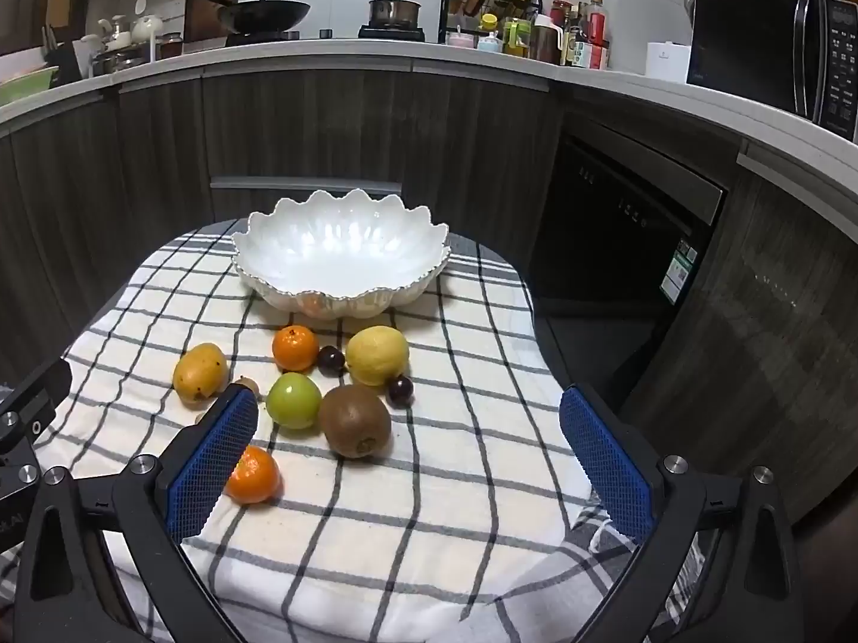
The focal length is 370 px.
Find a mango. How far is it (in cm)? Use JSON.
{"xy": [199, 372], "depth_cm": 29.2}
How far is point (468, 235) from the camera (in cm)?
106.5
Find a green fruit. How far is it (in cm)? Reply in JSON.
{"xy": [294, 399], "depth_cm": 27.5}
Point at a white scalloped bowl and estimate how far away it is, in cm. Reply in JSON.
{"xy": [342, 256], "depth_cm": 54.4}
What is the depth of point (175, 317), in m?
0.393
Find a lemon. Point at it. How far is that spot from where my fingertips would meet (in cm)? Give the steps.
Where the fingertips would meet: at (410, 379), depth: about 12.9 cm
Lemon: at (378, 355), depth: about 32.3 cm
Forward = object depth - fingertip depth = 32.3 - 12.9 = 19.4 cm
Right of the fingertips: about -2.7 cm
Down from the fingertips: about 3.2 cm
Distance = sqrt(forward^2 + right^2 + down^2) = sqrt(19.4^2 + (-2.7)^2 + 3.2^2) = 19.8 cm
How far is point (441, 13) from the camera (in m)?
1.111
